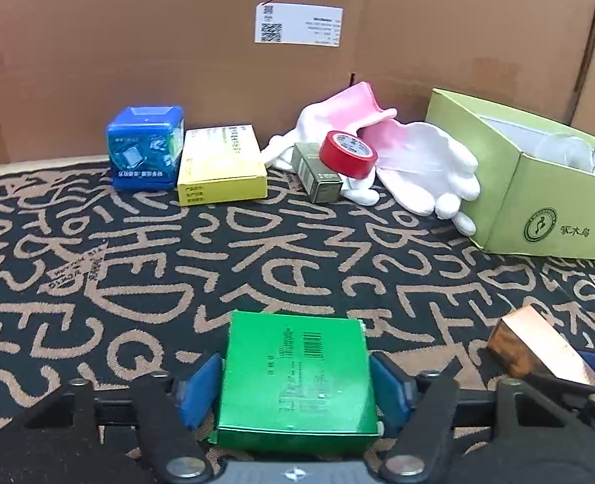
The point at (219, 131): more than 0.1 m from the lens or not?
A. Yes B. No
A. Yes
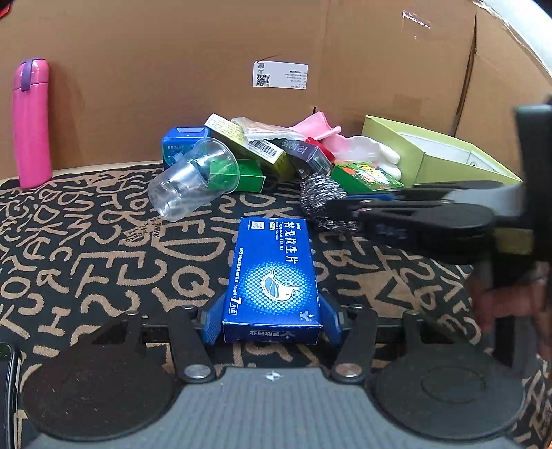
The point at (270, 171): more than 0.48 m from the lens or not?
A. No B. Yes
A. No
